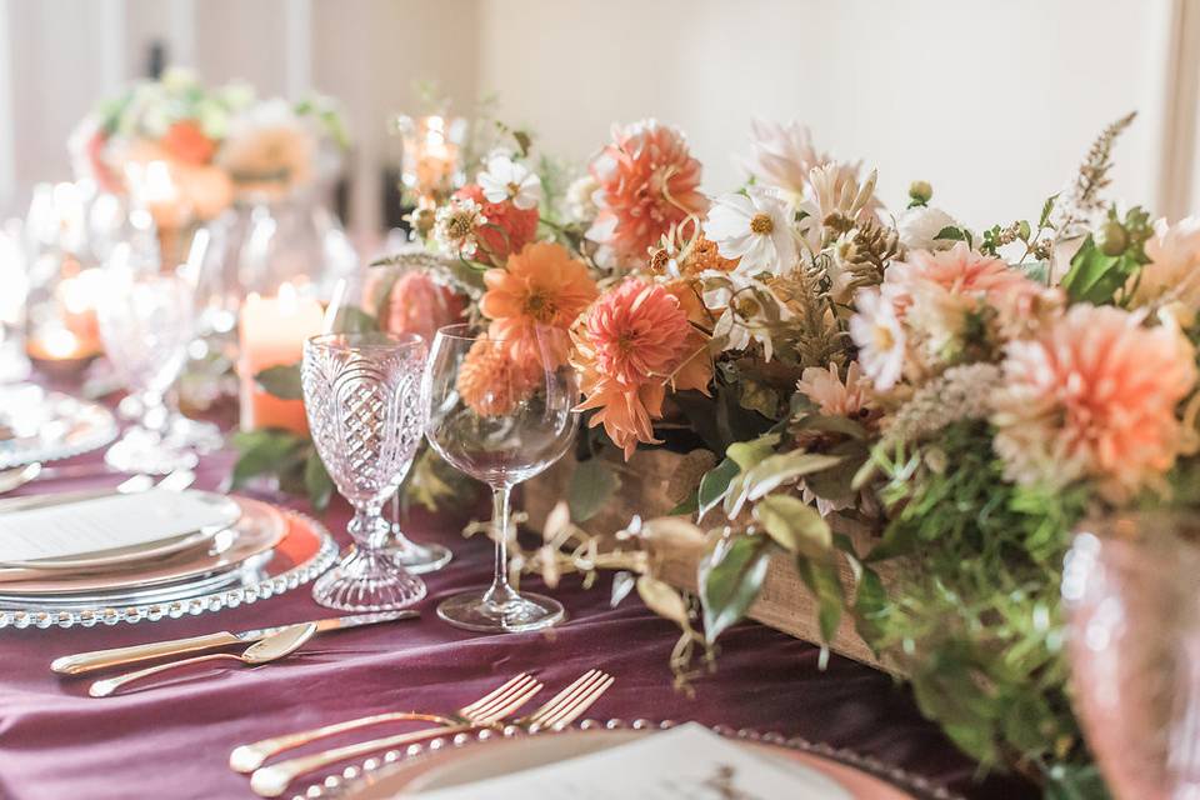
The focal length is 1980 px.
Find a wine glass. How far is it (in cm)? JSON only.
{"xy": [501, 445], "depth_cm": 127.6}
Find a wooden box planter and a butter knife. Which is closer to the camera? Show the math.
Wooden box planter: pixel (678, 566), depth ≈ 137.8 cm
Butter knife: pixel (208, 641), depth ≈ 123.6 cm
Comparison: 123.6 < 137.8
Answer: butter knife
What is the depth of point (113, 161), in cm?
271.9
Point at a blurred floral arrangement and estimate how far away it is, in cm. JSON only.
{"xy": [204, 141], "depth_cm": 259.1}
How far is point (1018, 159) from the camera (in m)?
2.798
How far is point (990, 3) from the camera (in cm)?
282.5
